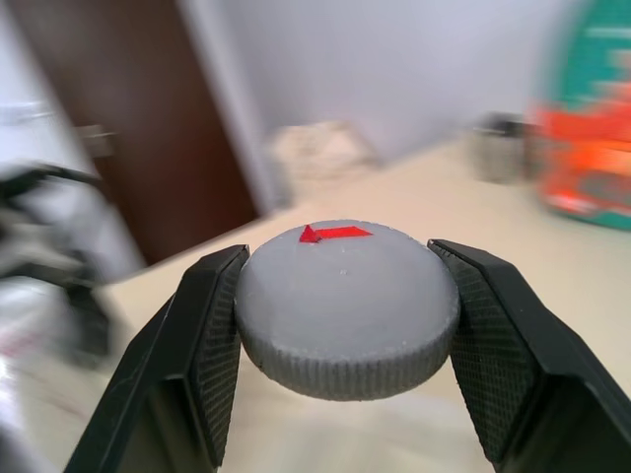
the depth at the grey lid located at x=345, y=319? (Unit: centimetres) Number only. 7.4
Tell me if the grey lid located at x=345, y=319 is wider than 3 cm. yes
